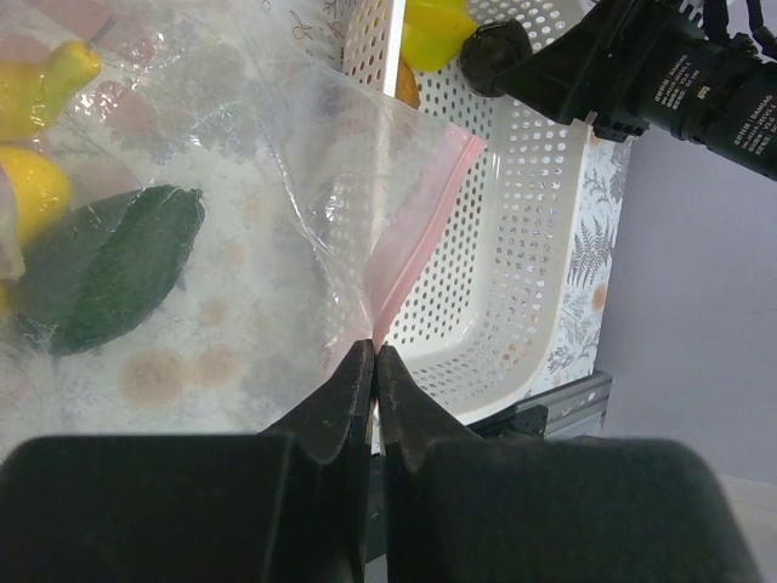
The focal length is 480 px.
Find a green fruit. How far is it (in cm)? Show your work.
Position in the image: (103, 267)
Opposite edges: (84, 206), (141, 321)
Apparent span = √((141 - 84)² + (321 - 206)²) = 128 px
Physical span ≈ 6.0 cm
Distance = focal length × physical span / apparent span = 480 × 6.0 / 128 = 22.5 cm
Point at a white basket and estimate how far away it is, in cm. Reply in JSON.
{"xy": [474, 330], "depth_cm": 50.1}
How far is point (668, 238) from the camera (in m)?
0.69
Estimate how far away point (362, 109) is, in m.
0.31
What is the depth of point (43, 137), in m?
0.25
